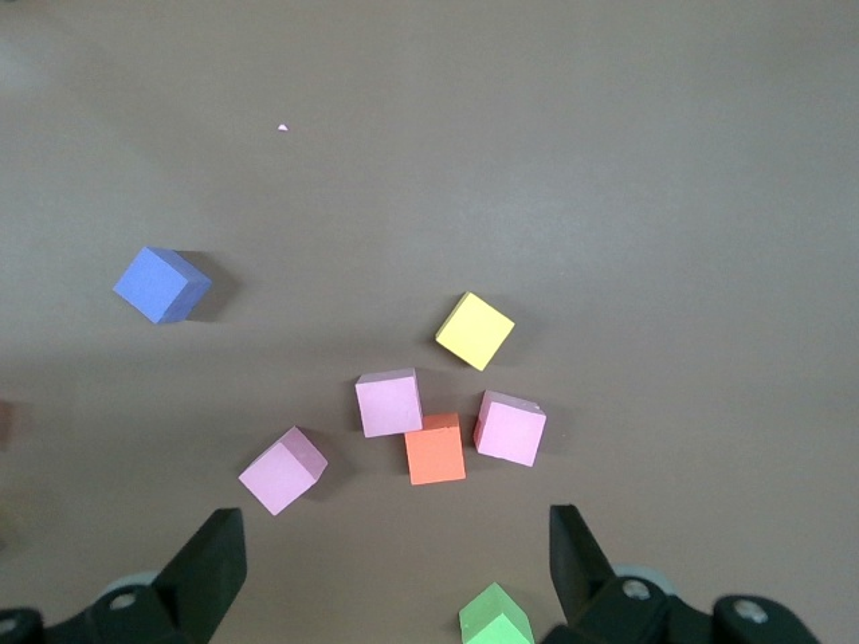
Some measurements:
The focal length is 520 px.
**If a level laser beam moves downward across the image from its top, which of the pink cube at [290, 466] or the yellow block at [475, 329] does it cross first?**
The yellow block.

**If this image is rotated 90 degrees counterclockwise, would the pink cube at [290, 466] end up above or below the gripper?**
Below.

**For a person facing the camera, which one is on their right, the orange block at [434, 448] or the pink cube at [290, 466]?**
The pink cube.

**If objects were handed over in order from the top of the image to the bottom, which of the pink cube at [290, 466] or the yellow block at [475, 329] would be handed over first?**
The yellow block.

